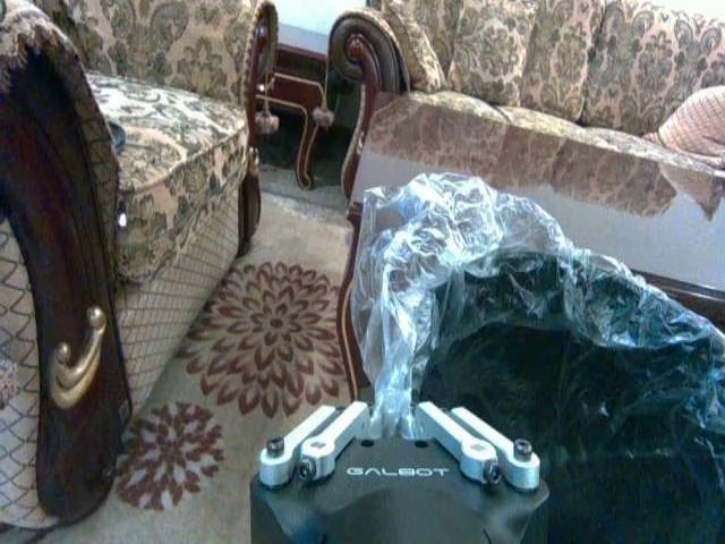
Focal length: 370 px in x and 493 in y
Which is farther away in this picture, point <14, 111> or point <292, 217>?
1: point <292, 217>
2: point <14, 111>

1

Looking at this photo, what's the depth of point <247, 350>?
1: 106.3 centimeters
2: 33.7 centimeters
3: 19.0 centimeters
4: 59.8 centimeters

1

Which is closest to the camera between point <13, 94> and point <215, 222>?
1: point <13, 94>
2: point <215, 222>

1

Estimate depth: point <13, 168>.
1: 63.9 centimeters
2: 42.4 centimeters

2

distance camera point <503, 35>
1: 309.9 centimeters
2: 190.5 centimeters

2

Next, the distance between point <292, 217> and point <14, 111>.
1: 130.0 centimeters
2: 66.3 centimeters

1

